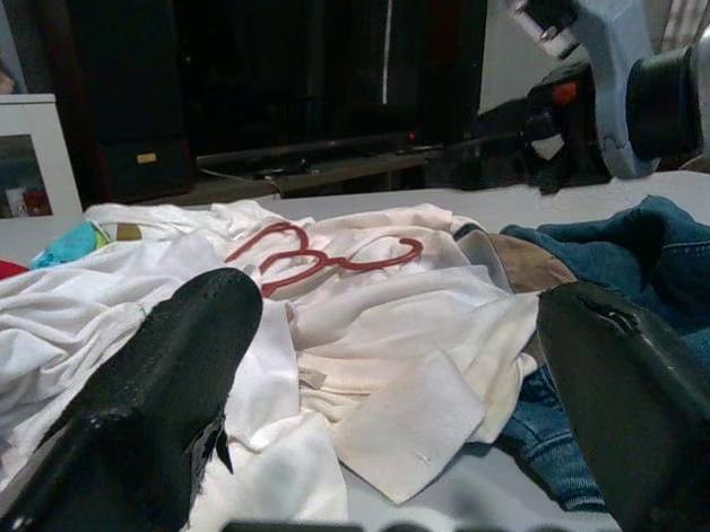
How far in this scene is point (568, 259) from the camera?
39.8cm

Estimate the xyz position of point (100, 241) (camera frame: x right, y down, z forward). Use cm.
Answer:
(-27.4, -2.7, 49.0)

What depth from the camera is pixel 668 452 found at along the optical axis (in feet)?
0.202

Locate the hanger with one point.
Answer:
(320, 256)

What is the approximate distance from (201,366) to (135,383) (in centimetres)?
1.4

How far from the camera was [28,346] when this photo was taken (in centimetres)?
23.2

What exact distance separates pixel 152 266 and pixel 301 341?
0.368 ft

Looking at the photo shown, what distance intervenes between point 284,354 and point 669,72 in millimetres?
233

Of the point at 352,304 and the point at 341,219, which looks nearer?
the point at 352,304

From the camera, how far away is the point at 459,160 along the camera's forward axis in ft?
0.874

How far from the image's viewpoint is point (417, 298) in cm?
31.4

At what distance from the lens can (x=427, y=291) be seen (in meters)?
0.321

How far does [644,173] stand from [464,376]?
0.138m

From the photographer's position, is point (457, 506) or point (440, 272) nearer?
point (457, 506)

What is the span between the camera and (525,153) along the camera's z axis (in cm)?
24.0

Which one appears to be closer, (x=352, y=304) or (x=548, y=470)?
(x=548, y=470)

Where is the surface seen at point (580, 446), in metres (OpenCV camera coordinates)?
(0.042, 0.034, 0.084)

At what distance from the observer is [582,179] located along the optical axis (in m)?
0.236
